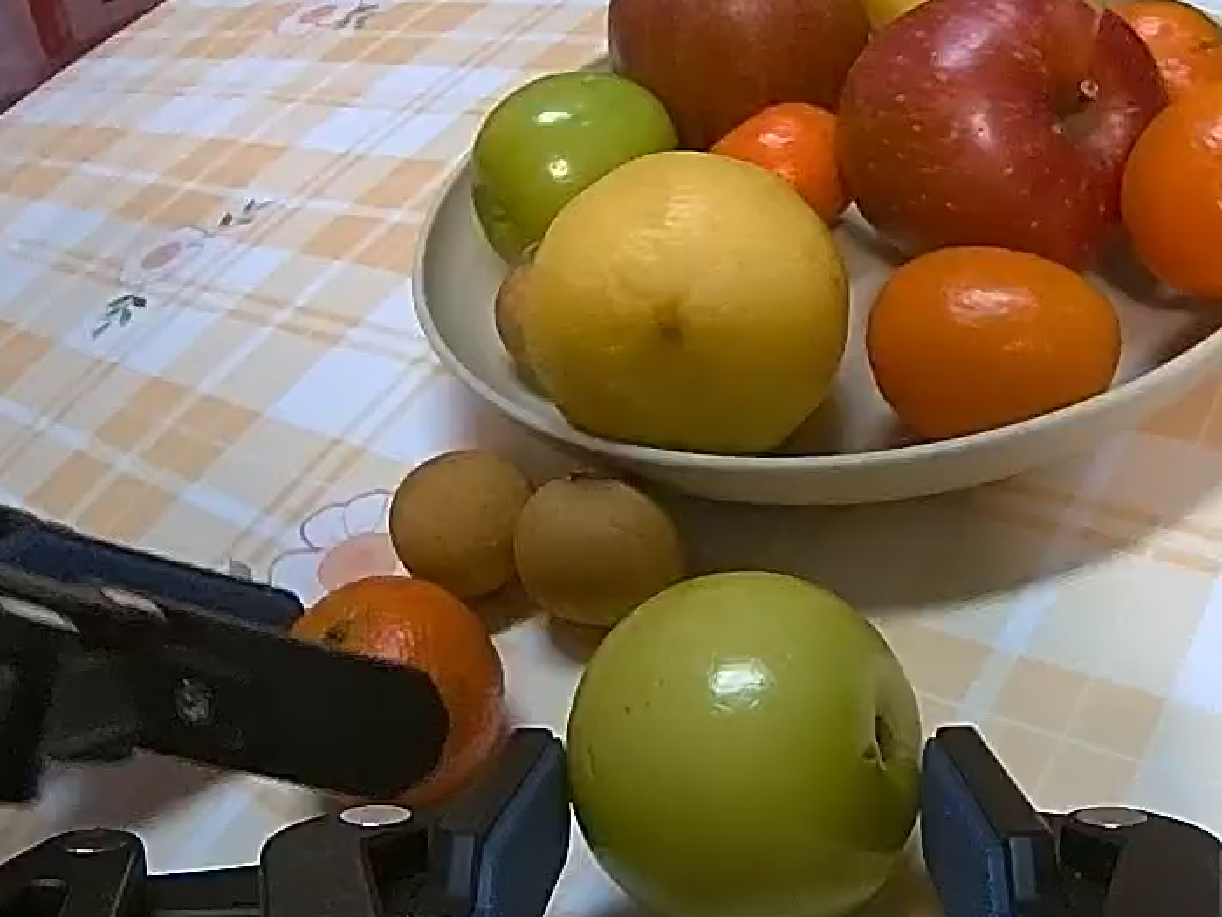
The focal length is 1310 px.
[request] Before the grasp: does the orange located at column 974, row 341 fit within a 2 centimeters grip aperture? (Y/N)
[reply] N.
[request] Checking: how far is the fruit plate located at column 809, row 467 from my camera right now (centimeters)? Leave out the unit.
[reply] 20.0
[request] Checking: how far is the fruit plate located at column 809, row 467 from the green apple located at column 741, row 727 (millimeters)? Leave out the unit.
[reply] 76
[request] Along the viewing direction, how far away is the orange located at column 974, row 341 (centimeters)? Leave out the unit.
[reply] 20.9
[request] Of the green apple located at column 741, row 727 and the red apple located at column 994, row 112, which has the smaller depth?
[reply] green apple
